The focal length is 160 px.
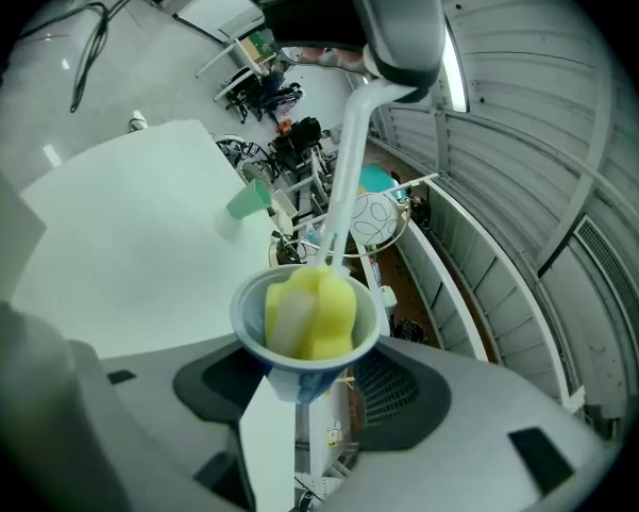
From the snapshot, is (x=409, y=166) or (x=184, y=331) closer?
(x=184, y=331)

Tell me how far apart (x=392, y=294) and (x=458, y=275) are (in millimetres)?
906

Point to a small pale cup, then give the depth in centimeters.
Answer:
(301, 363), 5.2 centimeters

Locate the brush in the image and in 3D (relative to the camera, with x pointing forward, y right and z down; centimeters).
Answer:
(348, 158), at (5.6, 1.1, -3.8)

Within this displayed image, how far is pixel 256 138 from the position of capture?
2576 mm

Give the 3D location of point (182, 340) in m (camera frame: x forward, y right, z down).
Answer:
(0.165, -0.190, 0.118)

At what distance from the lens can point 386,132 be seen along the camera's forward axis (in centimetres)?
339.5

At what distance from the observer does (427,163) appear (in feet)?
8.081

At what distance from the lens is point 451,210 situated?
3.727 ft

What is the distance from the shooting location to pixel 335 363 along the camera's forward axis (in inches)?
2.07

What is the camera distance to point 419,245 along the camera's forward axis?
107.3 centimetres

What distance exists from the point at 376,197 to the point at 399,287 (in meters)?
1.420

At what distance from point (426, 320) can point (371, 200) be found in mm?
1386

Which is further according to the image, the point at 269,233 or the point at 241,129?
the point at 241,129

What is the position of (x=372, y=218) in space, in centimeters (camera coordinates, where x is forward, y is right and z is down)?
(35.0, 12.0, -8.4)

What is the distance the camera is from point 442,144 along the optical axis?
1850 millimetres

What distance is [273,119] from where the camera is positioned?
164.49 inches

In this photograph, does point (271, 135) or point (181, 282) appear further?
point (271, 135)
